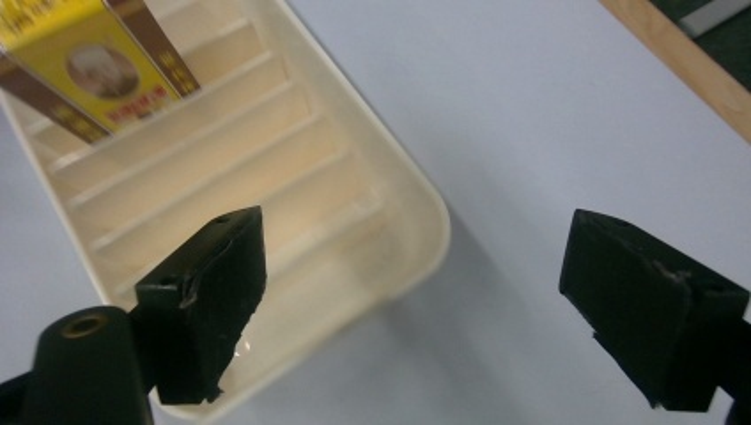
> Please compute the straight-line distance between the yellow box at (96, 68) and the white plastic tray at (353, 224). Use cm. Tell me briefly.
roughly 14.5 centimetres
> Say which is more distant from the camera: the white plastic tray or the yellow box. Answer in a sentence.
The white plastic tray is deeper.
